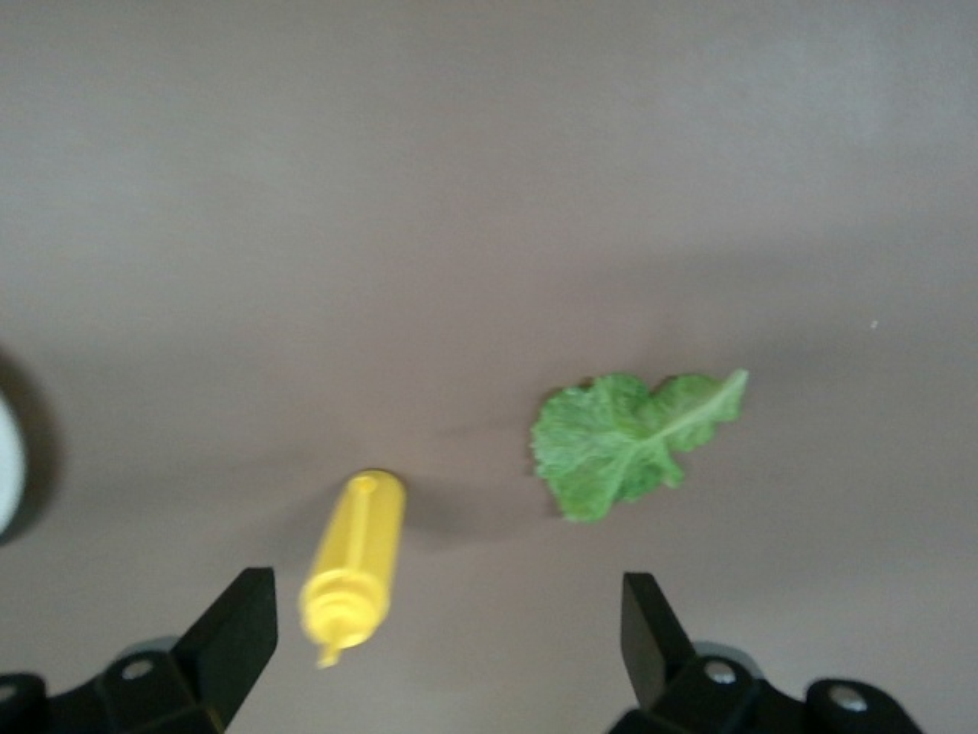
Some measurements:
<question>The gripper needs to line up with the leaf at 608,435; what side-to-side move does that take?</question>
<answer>right by 10.2 cm</answer>
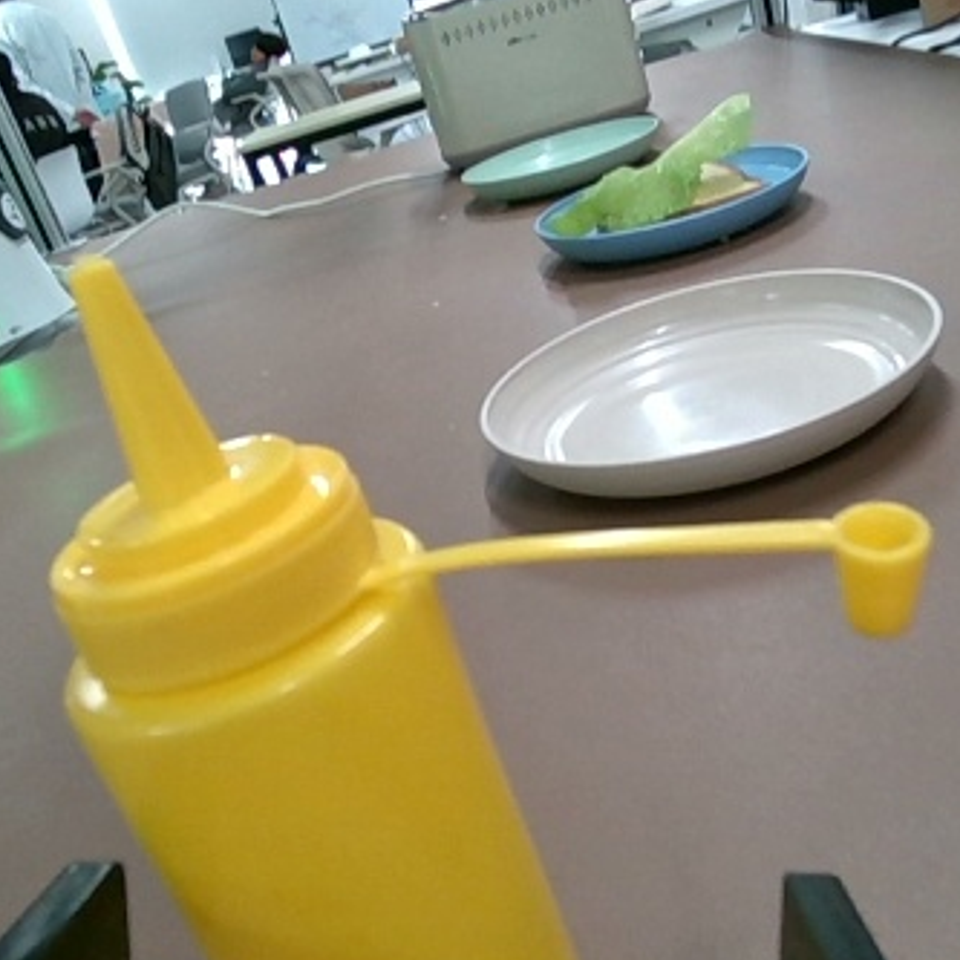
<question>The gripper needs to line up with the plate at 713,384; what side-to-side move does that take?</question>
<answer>right by 9.3 cm</answer>
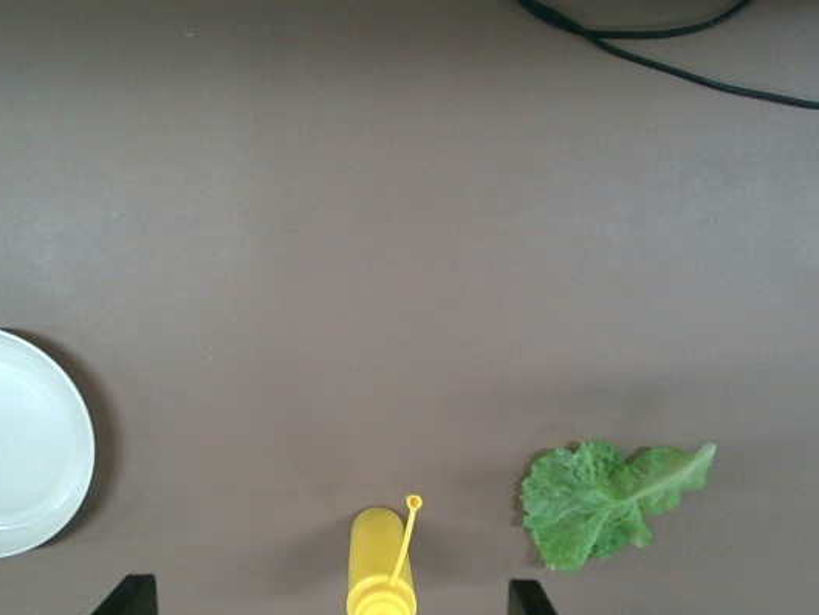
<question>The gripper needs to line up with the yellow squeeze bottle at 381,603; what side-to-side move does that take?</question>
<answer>right by 1.6 cm</answer>
